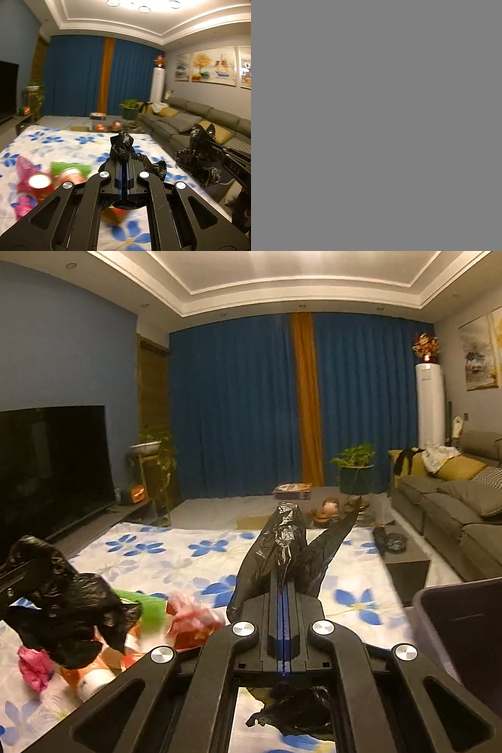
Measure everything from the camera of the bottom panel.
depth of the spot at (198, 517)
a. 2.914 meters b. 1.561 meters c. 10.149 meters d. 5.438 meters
a.
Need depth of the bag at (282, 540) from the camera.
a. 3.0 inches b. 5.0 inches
b.
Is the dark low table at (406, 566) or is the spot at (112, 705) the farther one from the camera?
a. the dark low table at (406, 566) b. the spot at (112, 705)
a.
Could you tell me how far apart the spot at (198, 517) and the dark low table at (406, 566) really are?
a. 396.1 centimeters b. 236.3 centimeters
b.
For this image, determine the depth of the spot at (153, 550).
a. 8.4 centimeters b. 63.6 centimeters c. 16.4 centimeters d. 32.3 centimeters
b.
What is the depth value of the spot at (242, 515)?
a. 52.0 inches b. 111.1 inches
b.
